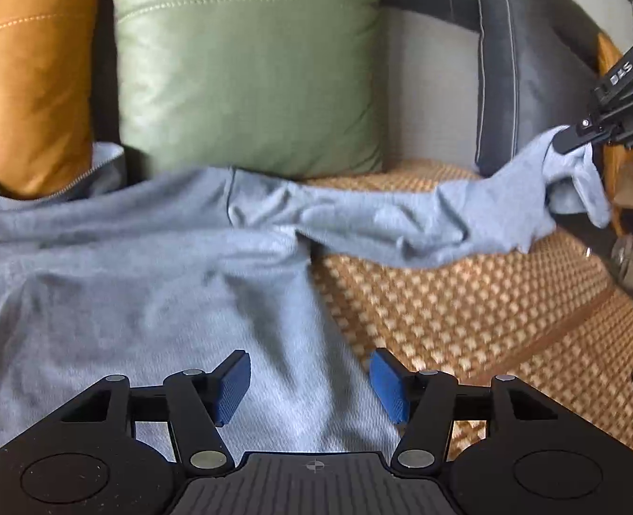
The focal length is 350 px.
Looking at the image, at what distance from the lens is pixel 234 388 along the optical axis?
110 mm

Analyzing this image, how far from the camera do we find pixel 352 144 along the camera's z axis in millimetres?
519

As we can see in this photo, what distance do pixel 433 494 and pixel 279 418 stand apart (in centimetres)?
17.1

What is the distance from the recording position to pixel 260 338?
9.80 inches

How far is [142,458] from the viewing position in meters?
0.054

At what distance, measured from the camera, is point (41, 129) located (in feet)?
1.008

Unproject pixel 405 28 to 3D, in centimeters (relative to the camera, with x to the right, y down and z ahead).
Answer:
(16.8, -43.6, 54.6)

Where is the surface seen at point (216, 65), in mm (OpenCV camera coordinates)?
(-128, -250, 392)

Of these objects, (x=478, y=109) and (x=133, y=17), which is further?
(x=478, y=109)

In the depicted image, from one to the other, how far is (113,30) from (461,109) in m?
0.676

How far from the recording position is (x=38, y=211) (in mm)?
287

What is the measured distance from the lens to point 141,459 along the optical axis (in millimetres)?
53

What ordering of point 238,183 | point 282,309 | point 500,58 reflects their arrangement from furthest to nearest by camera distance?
1. point 500,58
2. point 238,183
3. point 282,309

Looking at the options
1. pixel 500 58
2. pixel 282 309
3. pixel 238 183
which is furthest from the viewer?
pixel 500 58

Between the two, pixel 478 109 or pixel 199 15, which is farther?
pixel 478 109

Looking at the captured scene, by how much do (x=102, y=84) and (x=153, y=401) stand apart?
1.587ft

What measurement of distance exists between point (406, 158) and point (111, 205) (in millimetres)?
537

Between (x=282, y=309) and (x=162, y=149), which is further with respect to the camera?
(x=162, y=149)

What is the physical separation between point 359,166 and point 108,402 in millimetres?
514

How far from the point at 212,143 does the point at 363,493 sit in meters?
0.456

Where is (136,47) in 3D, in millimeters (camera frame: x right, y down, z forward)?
(-232, -278, 354)

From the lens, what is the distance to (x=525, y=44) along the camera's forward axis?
52.2cm

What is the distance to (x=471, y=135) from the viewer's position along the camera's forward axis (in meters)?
0.711
